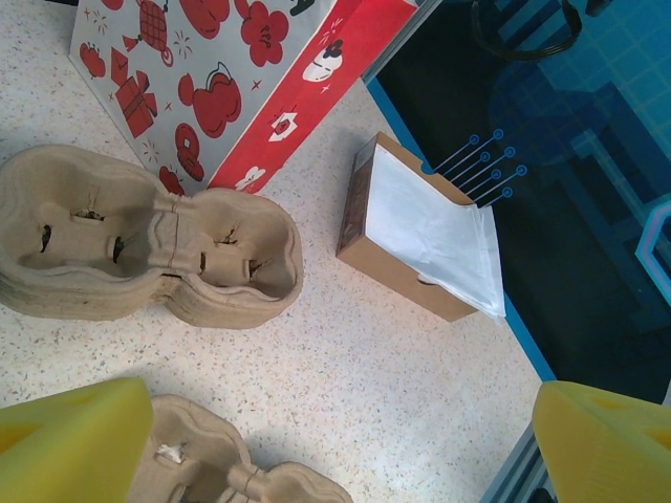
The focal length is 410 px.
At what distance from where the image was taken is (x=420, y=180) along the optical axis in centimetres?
64.7

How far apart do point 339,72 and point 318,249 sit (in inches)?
8.64

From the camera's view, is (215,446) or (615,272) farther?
(615,272)

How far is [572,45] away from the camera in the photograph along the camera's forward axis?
592mm

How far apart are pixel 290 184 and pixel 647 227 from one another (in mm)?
507

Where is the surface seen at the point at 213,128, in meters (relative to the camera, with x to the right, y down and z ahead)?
(-0.101, -0.101, 0.336)

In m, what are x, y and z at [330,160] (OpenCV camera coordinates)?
(-0.007, -0.132, 0.599)

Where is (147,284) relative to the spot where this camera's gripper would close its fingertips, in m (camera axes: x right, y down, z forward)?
(-0.125, -0.012, 0.173)

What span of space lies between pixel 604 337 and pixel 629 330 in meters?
0.037

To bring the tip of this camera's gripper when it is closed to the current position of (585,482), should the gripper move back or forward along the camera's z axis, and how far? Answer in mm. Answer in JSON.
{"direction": "back", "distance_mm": 18}

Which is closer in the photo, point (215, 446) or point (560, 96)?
point (215, 446)

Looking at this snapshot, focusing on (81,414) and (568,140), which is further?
(568,140)

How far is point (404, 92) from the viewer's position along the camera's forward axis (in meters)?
0.797

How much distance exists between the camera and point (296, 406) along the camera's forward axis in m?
0.391

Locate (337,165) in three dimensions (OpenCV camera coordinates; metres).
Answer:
(0.002, -0.127, 0.602)

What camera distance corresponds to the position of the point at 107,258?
295 mm

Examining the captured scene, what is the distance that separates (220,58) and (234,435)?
28.2 cm

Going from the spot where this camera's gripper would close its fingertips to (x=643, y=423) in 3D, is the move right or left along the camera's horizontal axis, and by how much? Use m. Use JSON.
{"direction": "right", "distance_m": 0.052}

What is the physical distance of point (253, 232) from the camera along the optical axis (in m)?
0.362

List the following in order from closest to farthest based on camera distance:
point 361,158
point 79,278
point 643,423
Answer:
point 643,423 < point 79,278 < point 361,158

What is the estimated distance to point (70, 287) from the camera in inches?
9.38

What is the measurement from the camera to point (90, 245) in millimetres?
291

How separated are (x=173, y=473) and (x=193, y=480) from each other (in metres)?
0.016

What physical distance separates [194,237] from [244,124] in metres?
0.096

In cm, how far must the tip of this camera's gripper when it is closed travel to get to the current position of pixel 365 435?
36.4

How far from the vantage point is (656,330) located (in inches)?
23.31

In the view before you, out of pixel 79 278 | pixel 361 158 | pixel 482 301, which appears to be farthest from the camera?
pixel 361 158
